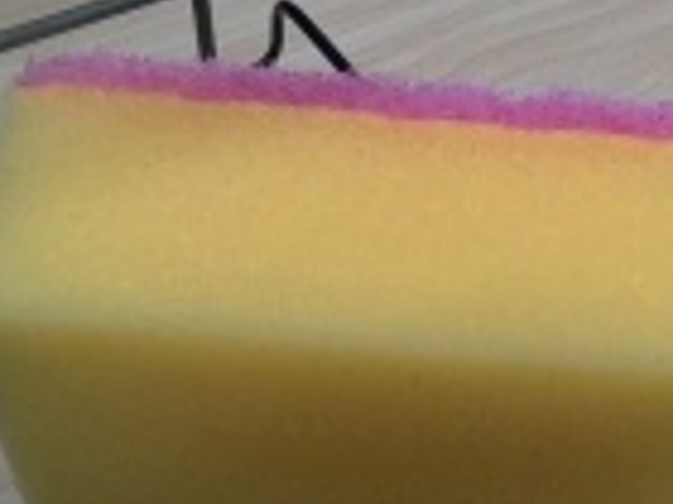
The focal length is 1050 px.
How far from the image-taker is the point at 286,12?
249mm

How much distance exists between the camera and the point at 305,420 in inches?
3.55

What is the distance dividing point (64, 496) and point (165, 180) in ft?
0.10

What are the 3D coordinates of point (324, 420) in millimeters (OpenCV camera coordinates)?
(-1, 15, 90)

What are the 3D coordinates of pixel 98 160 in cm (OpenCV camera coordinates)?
(-2.1, -0.8, 9.4)

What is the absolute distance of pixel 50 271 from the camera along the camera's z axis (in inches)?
3.41

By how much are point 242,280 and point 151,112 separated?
2.1 cm

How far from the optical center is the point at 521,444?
0.293ft

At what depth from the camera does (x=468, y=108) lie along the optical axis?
9.7cm

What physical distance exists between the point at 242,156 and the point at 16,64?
24.9 centimetres

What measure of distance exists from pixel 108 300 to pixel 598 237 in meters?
0.04

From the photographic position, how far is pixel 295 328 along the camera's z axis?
0.08 metres

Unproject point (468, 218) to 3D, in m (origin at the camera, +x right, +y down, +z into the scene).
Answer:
(0.011, -0.003, 0.089)

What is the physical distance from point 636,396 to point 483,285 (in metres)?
0.01

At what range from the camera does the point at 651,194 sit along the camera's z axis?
90 mm

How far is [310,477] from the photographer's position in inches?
3.81

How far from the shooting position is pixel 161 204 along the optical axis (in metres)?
0.09
